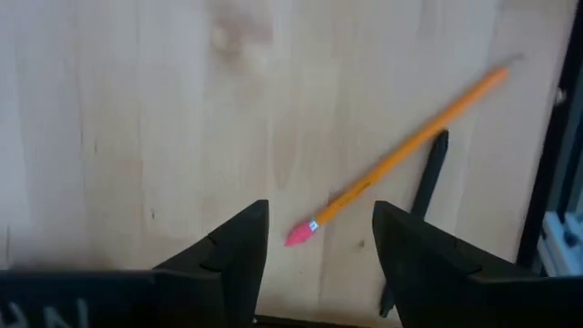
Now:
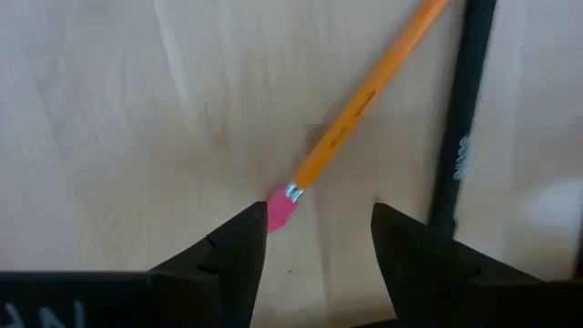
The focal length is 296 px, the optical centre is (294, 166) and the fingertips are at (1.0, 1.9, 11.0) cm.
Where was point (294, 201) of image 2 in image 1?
[313, 230]
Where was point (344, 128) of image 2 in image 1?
[350, 197]
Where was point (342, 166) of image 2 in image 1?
[345, 219]
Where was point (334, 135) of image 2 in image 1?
[343, 200]
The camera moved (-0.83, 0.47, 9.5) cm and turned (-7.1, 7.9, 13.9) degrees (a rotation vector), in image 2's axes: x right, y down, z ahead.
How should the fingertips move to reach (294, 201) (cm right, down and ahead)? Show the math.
In image 1: (313, 230)
Lens distortion: small, but the point shifts too little to triangulate reliably
Estimated depth ≈ 12.1 cm
Right of the camera = (x − centre x) × depth / focal length = (294 − 294) × 12.1 / 296 = 0.0 cm
Down from the camera = (y − centre y) × depth / focal length = (201 − 166) × 12.1 / 296 = 1.4 cm
Offset = (right, down, depth) − fingertips = (0.0, 1.4, 12.1) − (1.0, 1.9, 11.0) = (-1.0, -0.5, 1.1) cm
If I closed now, would that point be between the fingertips? maybe
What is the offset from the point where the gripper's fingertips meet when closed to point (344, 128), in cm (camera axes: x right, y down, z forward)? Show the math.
In image 1: (350, 197)
Lens distortion: small
With the camera's turn undone = (350, 197) rotated by (7.1, -7.9, -13.9) degrees = (310, 151)
Parallax in x = 310 − 344 = -34 px
Pixels from centre = 310 − 294 = 16 px
Depth = (focal length × move right − pixels from centre × move ahead) / parallax = (296 × (-0.83) − 16 × 9.5) / (-34) = (-245.68 − 152) / (-34) = -397.68 / (-34) = 11.7 cm
Right of the camera = (x − centre x) × depth / focal length = (344 − 294) × 11.7 / 296 = 2.0 cm
Down from the camera = (y − centre y) × depth / focal length = (128 − 166) × 11.7 / 296 = -1.5 cm
Offset = (right, down, depth) − fingertips = (2.0, -1.5, 11.7) − (1.0, 1.9, 11.0) = (1.0, -3.4, 0.7) cm
If I closed now, would that point be between the fingertips? no
